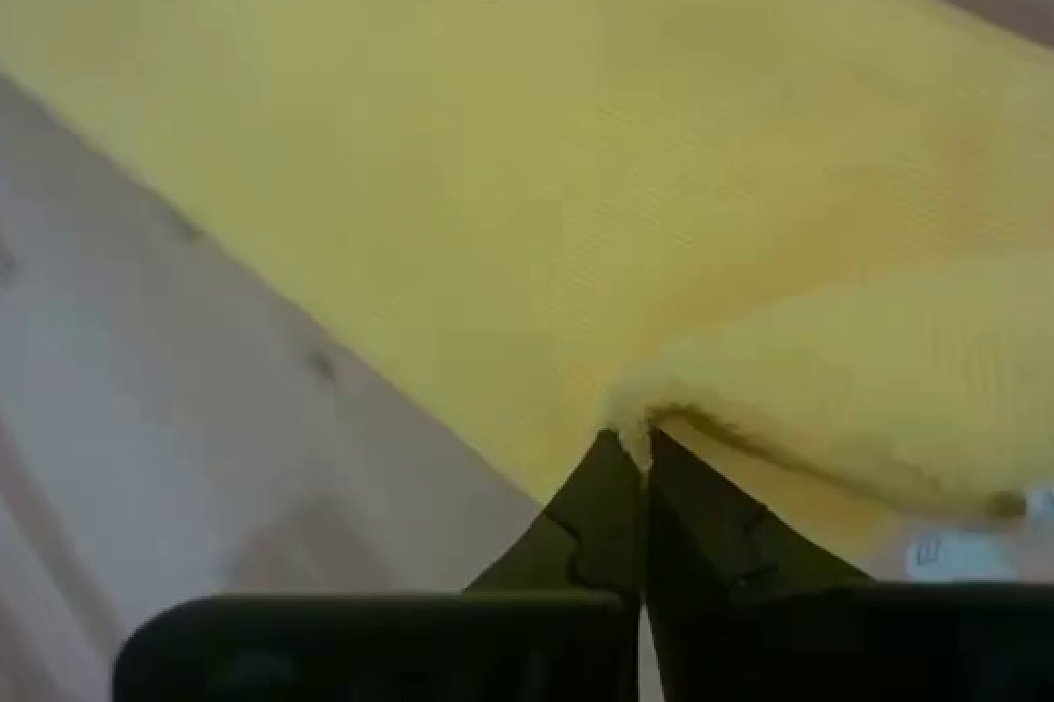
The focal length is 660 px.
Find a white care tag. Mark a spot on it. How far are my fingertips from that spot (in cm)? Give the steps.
Where the fingertips would meet: pixel (627, 452), depth: about 10.9 cm
White care tag: pixel (949, 556), depth: about 14.8 cm
Forward = object depth - fingertip depth = 14.8 - 10.9 = 3.9 cm
Right of the fingertips: about 7.7 cm
Down from the fingertips: about 3.1 cm
Straight-line distance = sqrt(forward^2 + right^2 + down^2) = sqrt(3.9^2 + 7.7^2 + 3.1^2) = 9.2 cm
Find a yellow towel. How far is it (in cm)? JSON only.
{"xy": [736, 201], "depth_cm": 15.5}
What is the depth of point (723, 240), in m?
0.156
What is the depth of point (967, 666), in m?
0.036
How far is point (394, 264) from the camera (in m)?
0.169
